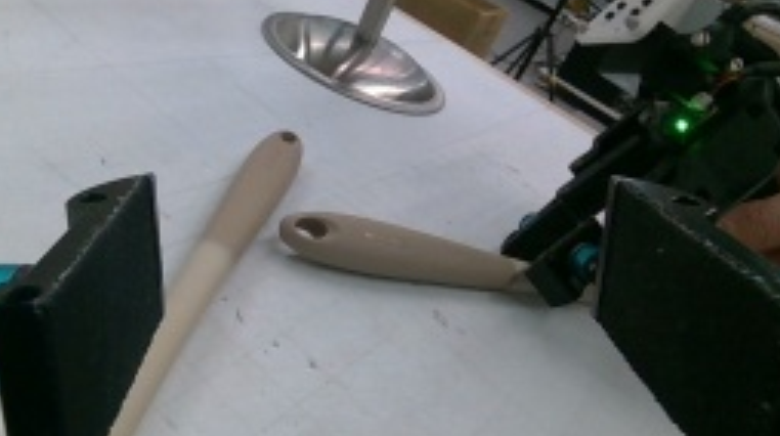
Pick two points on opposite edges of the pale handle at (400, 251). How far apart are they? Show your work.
Actual size ≈ 2.1 cm
Endpoints: (396, 276), (405, 228)
Size in pixels = √((405 - 396)² + (276 - 228)²) = 49 px
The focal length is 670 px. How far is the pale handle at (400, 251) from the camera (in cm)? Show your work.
Distance = focal length × actual size / size in pixels = 670 × 2.1 / 49 = 28.7 cm
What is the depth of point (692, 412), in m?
0.08
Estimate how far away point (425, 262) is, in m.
0.29
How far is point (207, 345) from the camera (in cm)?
22.1
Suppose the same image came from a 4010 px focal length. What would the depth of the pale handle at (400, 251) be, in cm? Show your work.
Distance = focal length × actual size / size in pixels = 4010 × 2.1 / 49 = 171.9 cm
